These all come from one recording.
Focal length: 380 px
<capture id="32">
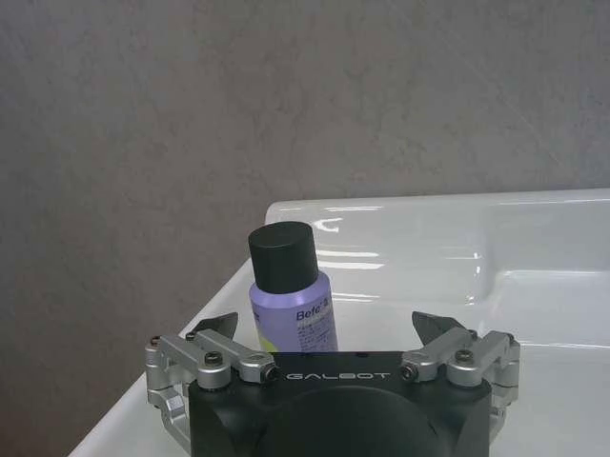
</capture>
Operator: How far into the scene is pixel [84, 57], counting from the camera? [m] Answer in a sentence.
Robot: Pixel [84, 57] is at a depth of 0.406m.
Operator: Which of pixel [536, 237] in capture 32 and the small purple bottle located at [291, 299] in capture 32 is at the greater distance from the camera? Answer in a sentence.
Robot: Of pixel [536, 237] in capture 32 and the small purple bottle located at [291, 299] in capture 32, the more distant from the viewpoint is pixel [536, 237] in capture 32.
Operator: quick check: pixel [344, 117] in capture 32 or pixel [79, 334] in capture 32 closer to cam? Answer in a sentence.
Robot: Depth-wise, of pixel [344, 117] in capture 32 and pixel [79, 334] in capture 32, the nearer is pixel [344, 117] in capture 32.
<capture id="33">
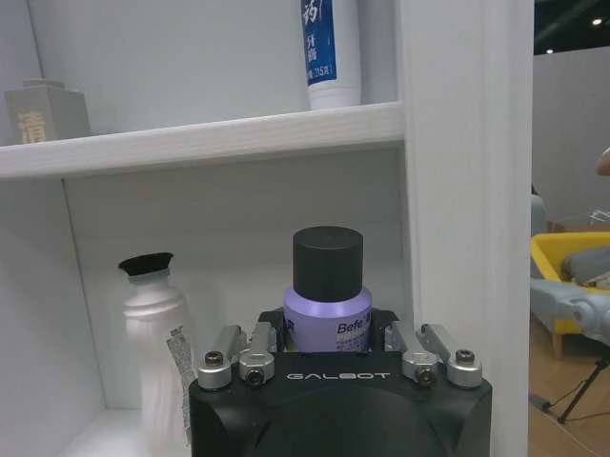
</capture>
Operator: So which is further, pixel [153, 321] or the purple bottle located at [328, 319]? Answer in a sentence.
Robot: Out of pixel [153, 321] and the purple bottle located at [328, 319], the one further from the camera is pixel [153, 321].
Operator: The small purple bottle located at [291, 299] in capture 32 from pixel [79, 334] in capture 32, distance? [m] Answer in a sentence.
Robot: The small purple bottle located at [291, 299] in capture 32 and pixel [79, 334] in capture 32 are 0.619m apart.
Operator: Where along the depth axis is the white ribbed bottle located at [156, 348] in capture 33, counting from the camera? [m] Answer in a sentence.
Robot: The estimated depth of the white ribbed bottle located at [156, 348] in capture 33 from the camera is 0.241m.
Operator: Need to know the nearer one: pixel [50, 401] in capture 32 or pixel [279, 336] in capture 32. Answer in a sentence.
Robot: Comparing how far pixel [50, 401] in capture 32 and pixel [279, 336] in capture 32 are from the camera, the nearer is pixel [279, 336] in capture 32.
